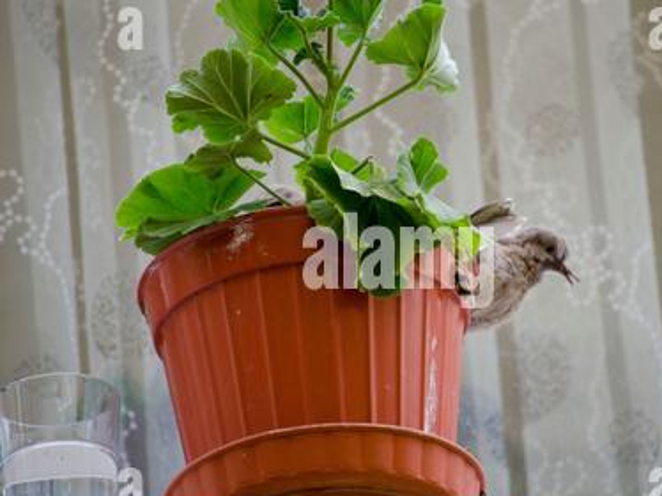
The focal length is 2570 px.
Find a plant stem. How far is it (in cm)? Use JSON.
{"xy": [376, 105], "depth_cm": 161.5}
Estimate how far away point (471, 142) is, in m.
1.962
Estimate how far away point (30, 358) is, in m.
1.879
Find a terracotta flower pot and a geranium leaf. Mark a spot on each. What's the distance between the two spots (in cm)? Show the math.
Terracotta flower pot: at (305, 376), depth ~ 152.3 cm
Geranium leaf: at (177, 202), depth ~ 158.9 cm
Gap across the image ~ 13.3 cm
Depth gap = 158.9 - 152.3 = 6.6 cm
Straight-line distance = sqrt(gap across the image**2 + depth gap**2) = sqrt(13.3**2 + 6.6**2) = 14.8 cm
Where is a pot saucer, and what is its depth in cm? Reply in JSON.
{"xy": [335, 470], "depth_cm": 148.2}
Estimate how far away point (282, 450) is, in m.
1.484
